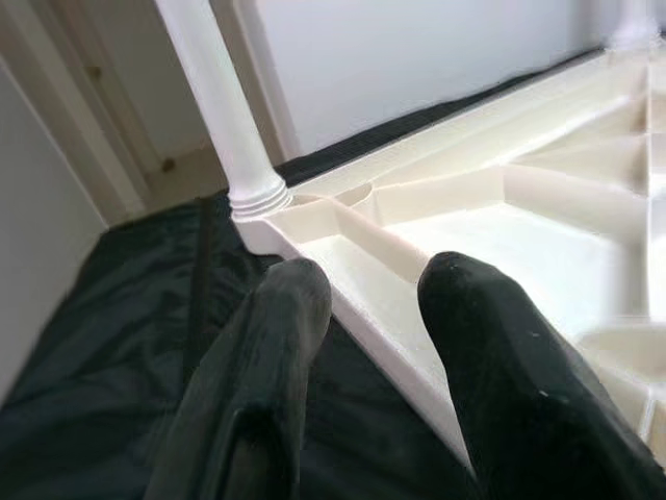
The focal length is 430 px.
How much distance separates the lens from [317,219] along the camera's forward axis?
0.315 meters

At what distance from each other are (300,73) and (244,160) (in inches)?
9.89

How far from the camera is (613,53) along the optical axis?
473 mm

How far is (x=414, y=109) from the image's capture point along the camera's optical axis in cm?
54.6

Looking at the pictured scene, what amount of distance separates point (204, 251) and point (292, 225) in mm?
135

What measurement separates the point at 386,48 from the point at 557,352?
0.517 metres

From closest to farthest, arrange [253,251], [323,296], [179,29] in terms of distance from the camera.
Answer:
[323,296]
[179,29]
[253,251]

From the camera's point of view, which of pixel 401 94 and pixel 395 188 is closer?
pixel 395 188

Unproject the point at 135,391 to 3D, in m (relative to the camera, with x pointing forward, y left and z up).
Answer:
(0.269, 0.129, -0.092)

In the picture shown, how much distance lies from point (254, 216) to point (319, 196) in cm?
5.4

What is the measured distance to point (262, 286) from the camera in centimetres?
8.5

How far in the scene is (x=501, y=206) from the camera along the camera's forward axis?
28.8cm

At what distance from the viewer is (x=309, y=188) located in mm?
339

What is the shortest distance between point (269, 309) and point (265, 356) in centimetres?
1.1

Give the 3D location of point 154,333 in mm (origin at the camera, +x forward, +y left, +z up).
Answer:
(317, 138, -64)

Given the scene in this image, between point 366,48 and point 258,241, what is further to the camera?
point 366,48

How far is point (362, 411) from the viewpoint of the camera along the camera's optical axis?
203mm

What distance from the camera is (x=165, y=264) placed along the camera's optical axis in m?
0.416

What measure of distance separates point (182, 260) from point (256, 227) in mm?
123

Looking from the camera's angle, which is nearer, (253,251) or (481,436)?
(481,436)

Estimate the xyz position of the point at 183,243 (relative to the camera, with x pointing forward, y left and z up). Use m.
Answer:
(0.445, 0.162, 0.006)

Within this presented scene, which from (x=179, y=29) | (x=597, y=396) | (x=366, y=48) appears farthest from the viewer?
(x=366, y=48)

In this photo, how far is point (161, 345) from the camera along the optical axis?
0.302 m
